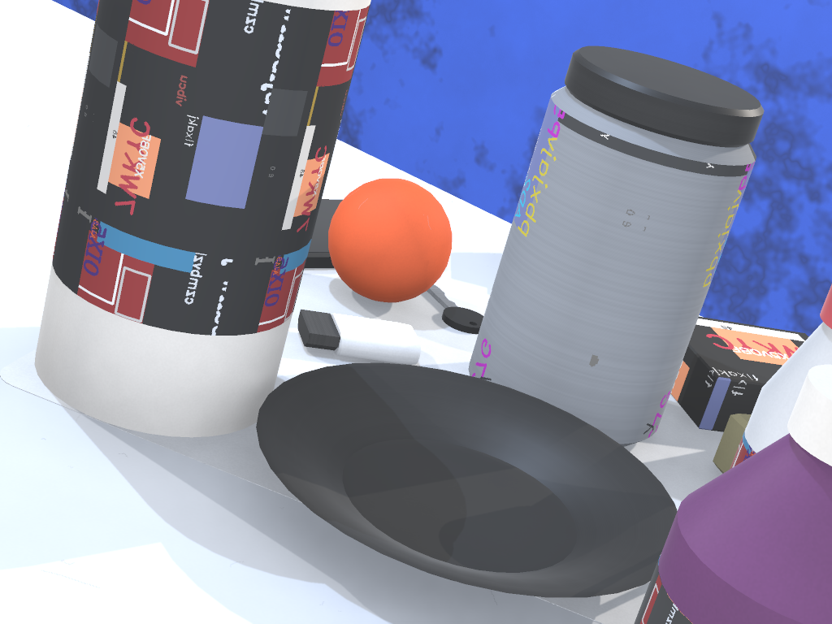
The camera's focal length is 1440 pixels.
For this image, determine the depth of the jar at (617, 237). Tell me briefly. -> About 21.3 inches from the camera.
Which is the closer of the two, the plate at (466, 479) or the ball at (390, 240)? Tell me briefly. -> Should be the plate.
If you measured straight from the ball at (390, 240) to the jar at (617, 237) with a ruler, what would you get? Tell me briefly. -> Approximately 5.0 inches.
